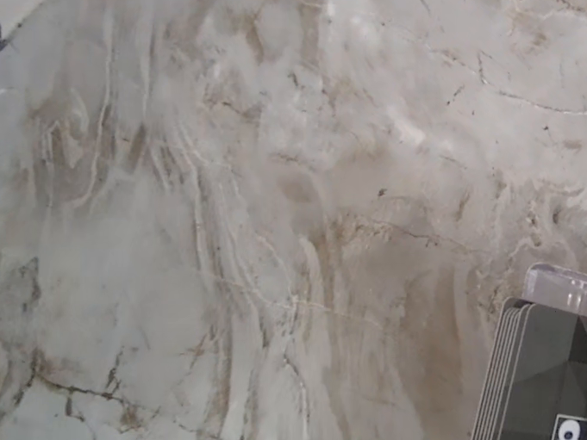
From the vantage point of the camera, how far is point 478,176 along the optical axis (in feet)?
0.754

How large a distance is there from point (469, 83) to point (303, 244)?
0.319ft

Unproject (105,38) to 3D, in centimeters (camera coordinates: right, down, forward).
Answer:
(-8.9, -8.6, 33.8)

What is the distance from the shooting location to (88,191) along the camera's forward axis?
1.081 ft

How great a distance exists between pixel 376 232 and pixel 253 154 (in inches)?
2.79

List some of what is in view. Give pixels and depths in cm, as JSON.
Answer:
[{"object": "dark grey card", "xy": [533, 396], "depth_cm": 14.8}]

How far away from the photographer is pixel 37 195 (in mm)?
345

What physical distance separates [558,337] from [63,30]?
0.301 meters

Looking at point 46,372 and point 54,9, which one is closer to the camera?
point 46,372

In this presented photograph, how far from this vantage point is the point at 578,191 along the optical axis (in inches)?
8.21

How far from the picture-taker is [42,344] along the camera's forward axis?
1.081ft

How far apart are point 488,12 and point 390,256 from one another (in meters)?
0.106

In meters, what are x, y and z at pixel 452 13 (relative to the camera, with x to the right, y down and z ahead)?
(0.069, -0.083, 0.246)

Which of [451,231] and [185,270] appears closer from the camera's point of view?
[451,231]

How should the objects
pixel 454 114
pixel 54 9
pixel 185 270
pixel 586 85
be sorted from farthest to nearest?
pixel 54 9 → pixel 185 270 → pixel 454 114 → pixel 586 85

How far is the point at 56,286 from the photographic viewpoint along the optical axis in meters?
0.331

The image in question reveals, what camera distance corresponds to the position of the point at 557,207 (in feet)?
0.695

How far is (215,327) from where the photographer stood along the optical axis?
0.925 feet
